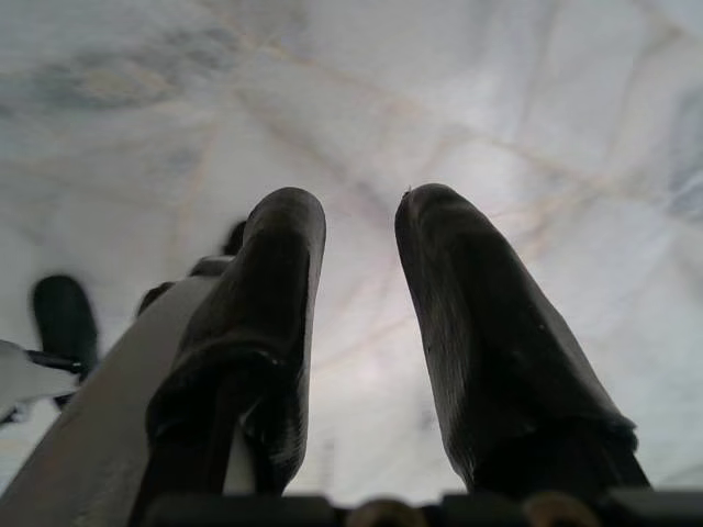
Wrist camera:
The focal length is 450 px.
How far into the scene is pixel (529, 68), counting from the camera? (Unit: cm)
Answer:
61.3 centimeters
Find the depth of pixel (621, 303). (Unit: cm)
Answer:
76.1 centimeters
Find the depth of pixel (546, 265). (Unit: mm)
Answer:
680 millimeters
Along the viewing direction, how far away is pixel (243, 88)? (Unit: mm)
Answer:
565 millimeters
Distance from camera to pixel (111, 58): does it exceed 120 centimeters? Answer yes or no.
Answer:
no
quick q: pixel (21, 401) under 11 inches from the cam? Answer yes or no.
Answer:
no
